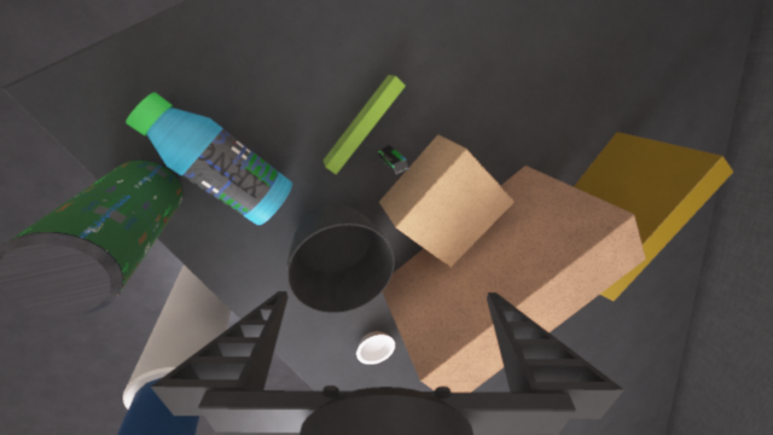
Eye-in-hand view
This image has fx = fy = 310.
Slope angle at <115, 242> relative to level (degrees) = 90 degrees
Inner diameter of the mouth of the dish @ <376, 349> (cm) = 5 centimeters
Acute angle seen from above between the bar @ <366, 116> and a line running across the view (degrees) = 48 degrees
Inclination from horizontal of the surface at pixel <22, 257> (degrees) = 0 degrees
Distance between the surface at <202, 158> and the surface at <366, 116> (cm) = 14 centimeters
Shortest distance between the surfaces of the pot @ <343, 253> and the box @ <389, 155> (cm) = 5 centimeters
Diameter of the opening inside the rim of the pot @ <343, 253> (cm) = 10 centimeters
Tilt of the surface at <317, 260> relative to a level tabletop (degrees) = 0 degrees
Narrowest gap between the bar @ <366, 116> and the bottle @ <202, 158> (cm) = 3 centimeters
